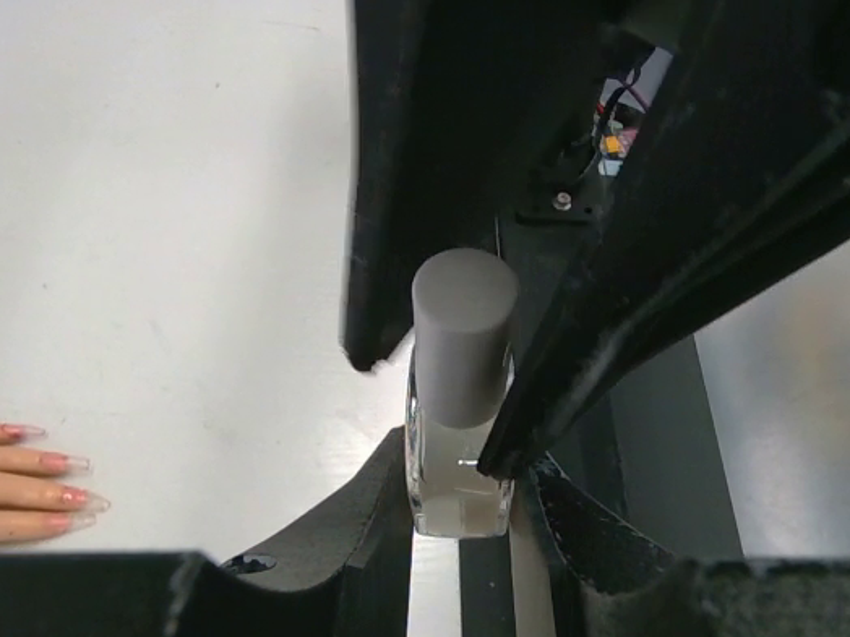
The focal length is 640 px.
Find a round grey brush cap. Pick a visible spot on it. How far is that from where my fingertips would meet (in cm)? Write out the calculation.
Where the fingertips would meet: at (464, 443), depth ≈ 14.9 cm
Round grey brush cap: at (464, 287), depth ≈ 9.3 cm
Ahead = object depth - fingertip depth = 9.3 - 14.9 = -5.6 cm
Right of the fingertips ≈ 0.1 cm
Down from the fingertips ≈ -2.9 cm
Distance = sqrt(ahead^2 + right^2 + down^2) = sqrt((-5.6)^2 + 0.1^2 + (-2.9)^2) = 6.3 cm
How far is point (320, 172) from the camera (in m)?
0.475
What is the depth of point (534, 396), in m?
0.093
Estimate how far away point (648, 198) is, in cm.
7.0
